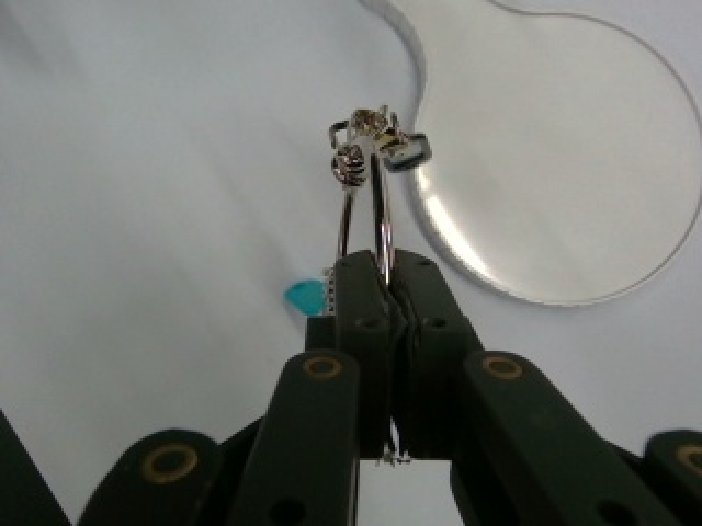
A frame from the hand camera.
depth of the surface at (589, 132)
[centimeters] 27.1 cm
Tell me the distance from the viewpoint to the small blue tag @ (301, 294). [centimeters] 26.9 cm
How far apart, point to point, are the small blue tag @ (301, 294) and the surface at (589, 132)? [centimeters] 18.7 cm
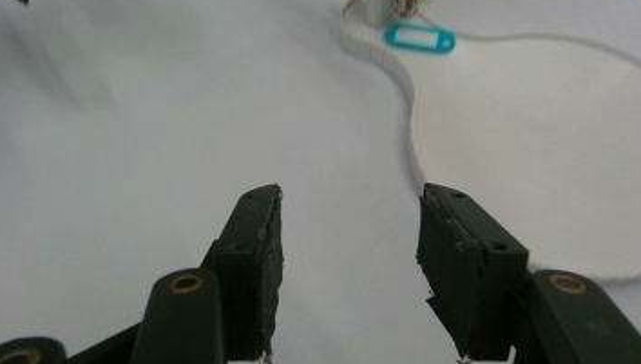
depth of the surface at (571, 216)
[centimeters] 20.3 cm
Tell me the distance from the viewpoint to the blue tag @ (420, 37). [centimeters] 27.5 cm
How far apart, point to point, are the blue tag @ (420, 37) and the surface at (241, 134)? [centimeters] 14.0 cm
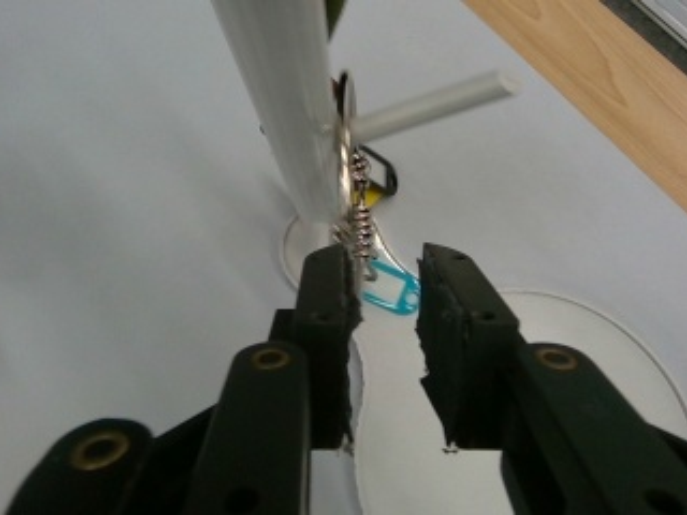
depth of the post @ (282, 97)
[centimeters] 10.4 cm
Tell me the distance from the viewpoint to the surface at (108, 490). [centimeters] 5.0 cm
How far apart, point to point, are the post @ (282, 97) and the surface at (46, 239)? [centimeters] 24.7 cm
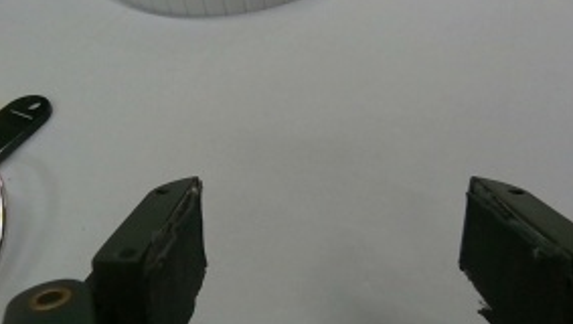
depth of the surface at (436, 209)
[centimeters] 15.4 cm
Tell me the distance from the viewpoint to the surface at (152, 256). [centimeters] 7.0 cm
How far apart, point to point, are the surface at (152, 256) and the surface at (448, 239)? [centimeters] 10.8 cm
